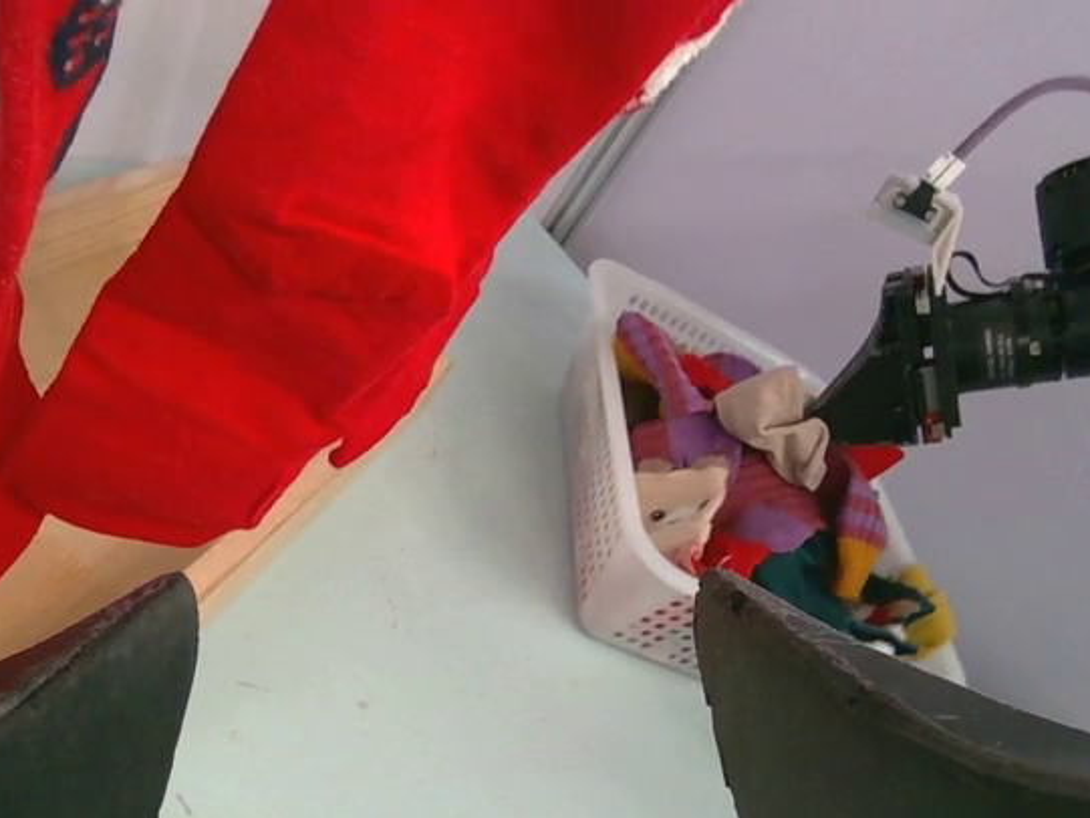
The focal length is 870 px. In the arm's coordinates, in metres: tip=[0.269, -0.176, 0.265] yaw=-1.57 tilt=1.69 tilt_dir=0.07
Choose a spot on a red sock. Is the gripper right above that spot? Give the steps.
Red sock: pixel (410, 109)
Spot straight below the gripper: below the image
Offset right in the image ≈ -0.032 m
Offset up in the image ≈ 0.069 m
Image right, in the arm's axes = (cos(yaw), sin(yaw)) = (cos(-1.57), sin(-1.57)) = (0.001, -1.000)
Image up, in the arm's axes = (-sin(yaw), cos(yaw)) = (1.000, 0.001)
Move = offset right * image right + offset up * image up = -0.032 * (0.001, -1.000) + 0.069 * (1.000, 0.001) = (0.069, 0.032) m
Goal = tip + move = (0.269, -0.176) + (0.069, 0.032) = (0.338, -0.144) m
Length of the move = sqrt(0.069^2 + 0.032^2) = 0.076 m
Lined up (within 0.02 m)? 0.076 >= 0.02, so no
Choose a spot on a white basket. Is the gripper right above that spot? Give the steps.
White basket: pixel (635, 589)
Spot straight below the gripper: below the image
Offset right in the image ≈ 0.215 m
Offset up in the image ≈ 0.227 m
Image right, in the arm's axes = (cos(yaw), sin(yaw)) = (cos(-1.57), sin(-1.57)) = (0.001, -1.000)
Image up, in the arm's axes = (-sin(yaw), cos(yaw)) = (1.000, 0.001)
Move = offset right * image right + offset up * image up = 0.215 * (0.001, -1.000) + 0.227 * (1.000, 0.001) = (0.227, -0.215) m
Goal = tip + move = (0.269, -0.176) + (0.227, -0.215) = (0.496, -0.391) m
Length of the move = sqrt(0.227^2 + (-0.215)^2) = 0.313 m
Lined up (within 0.02 m)? 0.313 >= 0.02, so no
